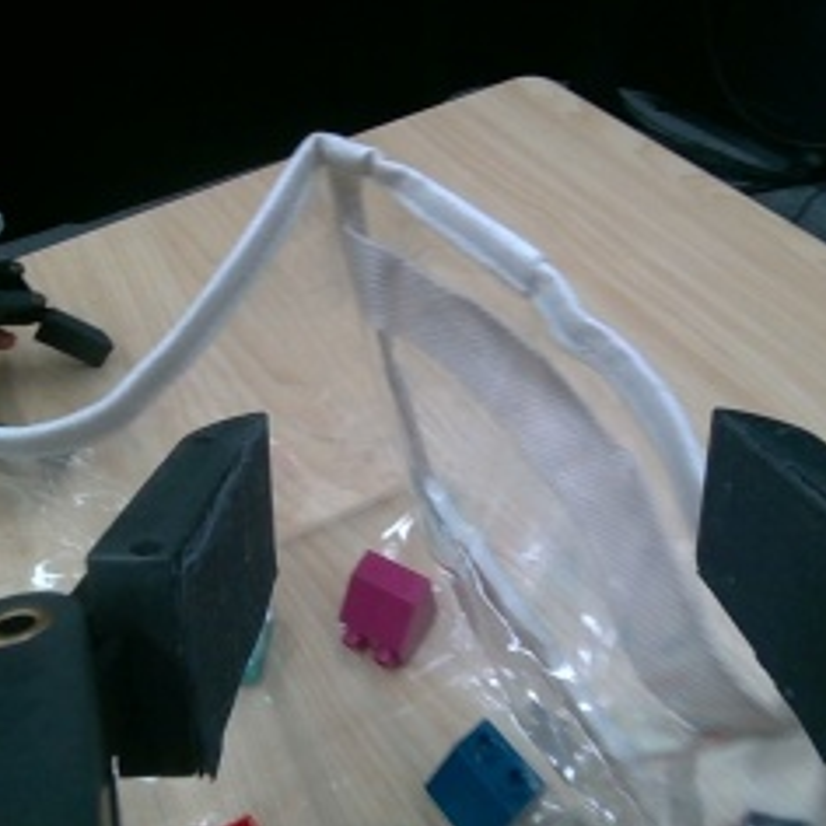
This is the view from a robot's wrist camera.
The span of the magenta block @ (x=383, y=607) from edge to edge is 3.7 cm.
Measured from the camera, the blue block @ (x=481, y=775) is 26.5 cm away.
From the lens, the magenta block @ (x=383, y=607) is about 31.2 cm away.
